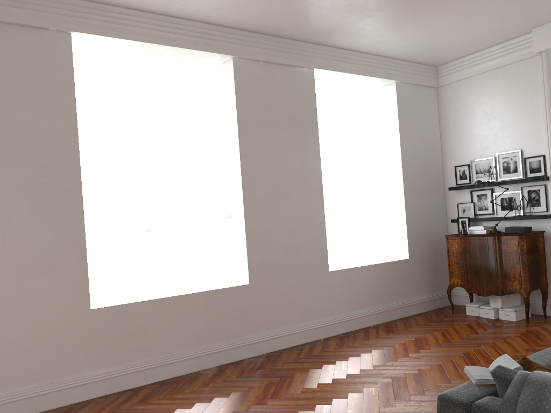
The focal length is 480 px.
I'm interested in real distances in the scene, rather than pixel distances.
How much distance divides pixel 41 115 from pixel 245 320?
10.3ft

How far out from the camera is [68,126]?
15.5ft

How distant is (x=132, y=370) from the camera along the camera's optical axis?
495 centimetres

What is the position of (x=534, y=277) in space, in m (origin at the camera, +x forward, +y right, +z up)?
(6.44, 3.50, -0.81)

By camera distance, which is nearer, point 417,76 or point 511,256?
point 511,256

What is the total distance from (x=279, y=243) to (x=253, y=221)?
477 millimetres

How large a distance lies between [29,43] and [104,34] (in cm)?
73

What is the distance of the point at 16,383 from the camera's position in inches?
172

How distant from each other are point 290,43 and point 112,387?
15.3ft

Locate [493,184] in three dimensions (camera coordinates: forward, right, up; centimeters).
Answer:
(712, 325, 48)

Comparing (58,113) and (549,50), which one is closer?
(58,113)

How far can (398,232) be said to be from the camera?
299 inches

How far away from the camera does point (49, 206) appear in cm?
460

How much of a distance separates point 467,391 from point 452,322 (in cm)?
453

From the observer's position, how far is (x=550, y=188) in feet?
21.6

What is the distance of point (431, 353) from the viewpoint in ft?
17.7

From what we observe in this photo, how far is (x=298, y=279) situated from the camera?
20.4 ft

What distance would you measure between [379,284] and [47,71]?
507cm

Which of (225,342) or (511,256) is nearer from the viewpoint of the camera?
(225,342)

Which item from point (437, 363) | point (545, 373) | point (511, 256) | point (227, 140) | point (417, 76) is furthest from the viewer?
point (417, 76)

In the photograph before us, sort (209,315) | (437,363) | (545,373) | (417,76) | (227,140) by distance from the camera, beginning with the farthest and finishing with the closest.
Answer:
(417,76), (227,140), (209,315), (437,363), (545,373)

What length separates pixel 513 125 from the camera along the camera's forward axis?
6.99 metres

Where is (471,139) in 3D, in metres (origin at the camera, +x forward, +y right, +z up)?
(7.56, 3.10, 1.23)
